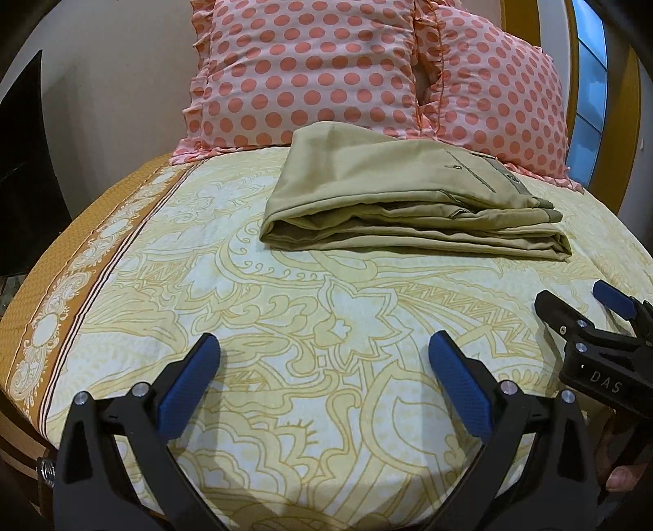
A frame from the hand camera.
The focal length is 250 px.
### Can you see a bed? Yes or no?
Yes.

